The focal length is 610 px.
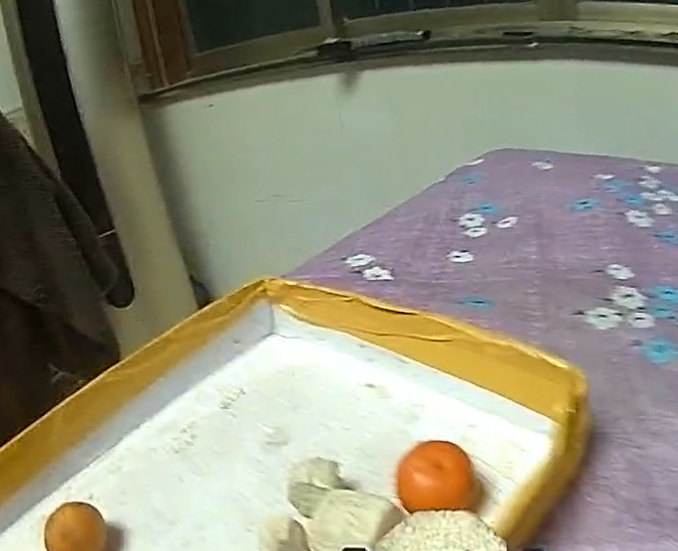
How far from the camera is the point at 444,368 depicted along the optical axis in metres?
0.302

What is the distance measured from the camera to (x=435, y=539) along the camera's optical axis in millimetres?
104

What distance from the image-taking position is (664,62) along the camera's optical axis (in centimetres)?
106.6

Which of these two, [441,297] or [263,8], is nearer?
[441,297]

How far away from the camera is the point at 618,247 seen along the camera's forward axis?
430mm

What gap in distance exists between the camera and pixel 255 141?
1.771 meters

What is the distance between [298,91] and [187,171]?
22.02 inches

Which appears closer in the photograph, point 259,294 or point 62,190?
point 259,294

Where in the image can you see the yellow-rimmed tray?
[568, 396]

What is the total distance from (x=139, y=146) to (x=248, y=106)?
35.8 centimetres

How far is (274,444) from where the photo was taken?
29.4 centimetres

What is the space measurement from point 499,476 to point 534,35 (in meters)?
1.185

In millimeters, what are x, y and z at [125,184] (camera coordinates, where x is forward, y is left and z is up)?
(1768, 645, 297)

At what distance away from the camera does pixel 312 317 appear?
1.191ft

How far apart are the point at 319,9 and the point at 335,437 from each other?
1.505m

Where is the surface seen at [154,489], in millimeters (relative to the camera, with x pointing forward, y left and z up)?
(280, 94, -100)

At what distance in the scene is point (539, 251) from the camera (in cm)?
44.8

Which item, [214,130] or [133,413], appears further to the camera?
[214,130]
